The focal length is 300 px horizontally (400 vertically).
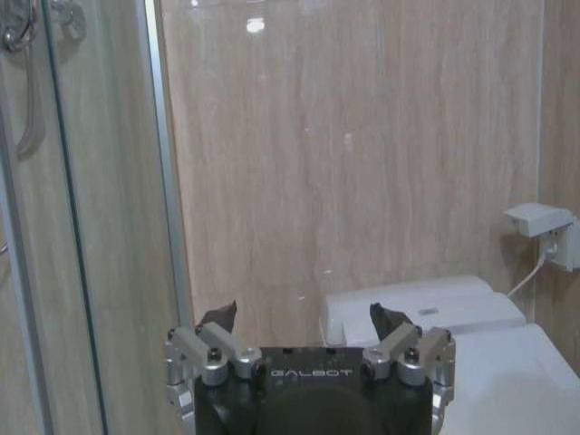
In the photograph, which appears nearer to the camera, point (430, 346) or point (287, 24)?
point (430, 346)

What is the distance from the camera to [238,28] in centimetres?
81.8

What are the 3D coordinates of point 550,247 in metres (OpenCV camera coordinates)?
(0.709, 0.045, 0.804)

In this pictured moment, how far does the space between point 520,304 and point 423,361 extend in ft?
3.411

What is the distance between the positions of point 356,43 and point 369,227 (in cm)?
39.6

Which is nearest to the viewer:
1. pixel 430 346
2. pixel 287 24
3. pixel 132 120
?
pixel 430 346

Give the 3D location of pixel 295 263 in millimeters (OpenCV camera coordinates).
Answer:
(6, 84, 873)

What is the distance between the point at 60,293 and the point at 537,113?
4.777 ft

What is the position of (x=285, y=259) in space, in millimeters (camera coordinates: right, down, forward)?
(-26, 76, 870)

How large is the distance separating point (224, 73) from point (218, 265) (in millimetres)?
410

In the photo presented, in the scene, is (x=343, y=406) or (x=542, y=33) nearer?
(x=343, y=406)

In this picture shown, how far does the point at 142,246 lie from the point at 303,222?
1.402 ft

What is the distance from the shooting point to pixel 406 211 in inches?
34.53

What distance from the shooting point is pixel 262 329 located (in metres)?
0.886

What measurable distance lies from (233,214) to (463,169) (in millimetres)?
692

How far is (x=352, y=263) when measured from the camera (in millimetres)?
884

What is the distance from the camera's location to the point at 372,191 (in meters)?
0.863

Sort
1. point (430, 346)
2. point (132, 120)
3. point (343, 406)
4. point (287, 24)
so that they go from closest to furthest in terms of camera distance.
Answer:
point (343, 406) < point (430, 346) < point (132, 120) < point (287, 24)

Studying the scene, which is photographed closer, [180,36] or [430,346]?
[430,346]

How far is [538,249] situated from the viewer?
0.904 m

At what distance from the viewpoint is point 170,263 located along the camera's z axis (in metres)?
0.823

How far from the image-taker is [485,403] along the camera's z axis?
0.493m

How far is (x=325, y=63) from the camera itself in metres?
0.820
